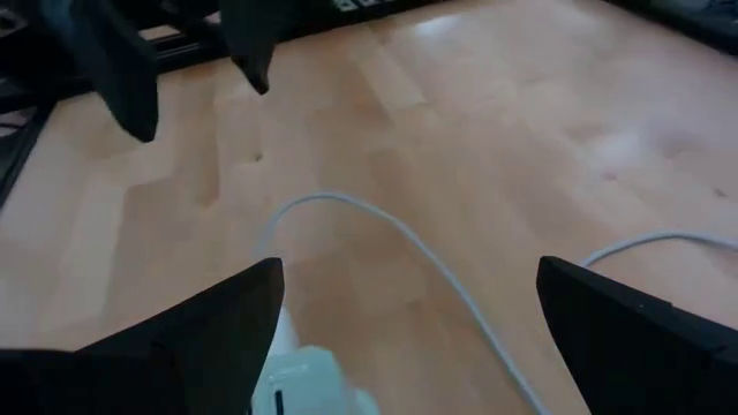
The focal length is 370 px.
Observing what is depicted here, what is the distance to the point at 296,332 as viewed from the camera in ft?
0.739

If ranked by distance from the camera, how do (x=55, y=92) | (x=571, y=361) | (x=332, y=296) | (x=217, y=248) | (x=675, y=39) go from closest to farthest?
(x=571, y=361), (x=332, y=296), (x=217, y=248), (x=675, y=39), (x=55, y=92)

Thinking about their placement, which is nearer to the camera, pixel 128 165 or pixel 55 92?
pixel 128 165

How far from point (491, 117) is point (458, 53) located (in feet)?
0.431

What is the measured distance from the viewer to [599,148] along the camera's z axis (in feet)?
0.996

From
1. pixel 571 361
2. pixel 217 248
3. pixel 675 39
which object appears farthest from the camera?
pixel 675 39

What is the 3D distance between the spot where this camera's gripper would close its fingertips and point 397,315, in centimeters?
12.6

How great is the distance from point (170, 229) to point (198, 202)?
0.032 m

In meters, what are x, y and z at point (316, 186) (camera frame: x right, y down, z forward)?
(-0.045, -0.018, 0.311)

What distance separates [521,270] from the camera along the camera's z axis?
237 millimetres

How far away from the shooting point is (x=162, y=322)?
6.6 centimetres

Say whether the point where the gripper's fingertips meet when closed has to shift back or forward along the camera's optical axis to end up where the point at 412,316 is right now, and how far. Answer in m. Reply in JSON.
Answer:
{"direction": "forward", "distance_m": 0.115}

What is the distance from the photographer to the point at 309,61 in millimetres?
467

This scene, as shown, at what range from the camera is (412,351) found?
8.28 inches

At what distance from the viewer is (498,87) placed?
1.252ft

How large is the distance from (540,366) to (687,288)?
0.104m

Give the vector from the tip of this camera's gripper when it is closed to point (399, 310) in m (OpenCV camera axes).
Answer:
(0.007, 0.045, 0.119)

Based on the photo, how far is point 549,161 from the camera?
0.984 feet

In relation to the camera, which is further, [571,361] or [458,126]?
[458,126]

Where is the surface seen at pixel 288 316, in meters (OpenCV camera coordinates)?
(-0.051, 0.068, 0.233)

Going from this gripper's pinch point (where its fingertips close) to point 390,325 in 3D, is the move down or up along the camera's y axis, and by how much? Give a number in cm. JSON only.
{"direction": "down", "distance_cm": 5.2}

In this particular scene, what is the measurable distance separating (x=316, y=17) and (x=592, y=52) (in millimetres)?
349

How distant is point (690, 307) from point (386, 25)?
458 millimetres

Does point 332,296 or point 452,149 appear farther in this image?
point 452,149

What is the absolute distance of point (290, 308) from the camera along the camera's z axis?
0.777 ft

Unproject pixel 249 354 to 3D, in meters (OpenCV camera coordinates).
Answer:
(-0.028, 0.033, 0.084)

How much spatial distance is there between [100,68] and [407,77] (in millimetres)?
329
